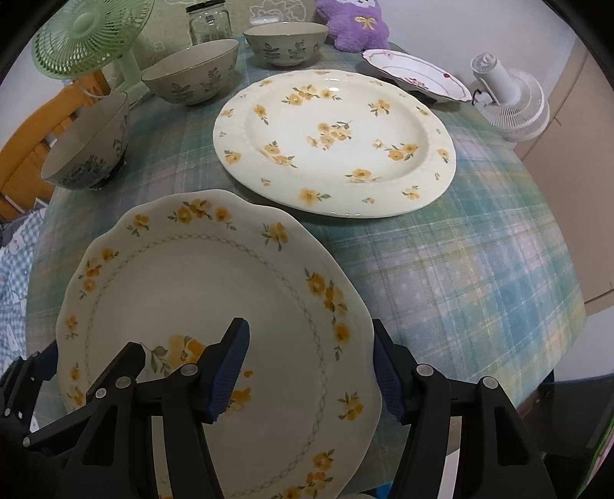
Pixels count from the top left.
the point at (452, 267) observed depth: 6 inches.
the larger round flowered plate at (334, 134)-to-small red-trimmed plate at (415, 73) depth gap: 3 inches.
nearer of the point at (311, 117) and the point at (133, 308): The point at (133, 308).
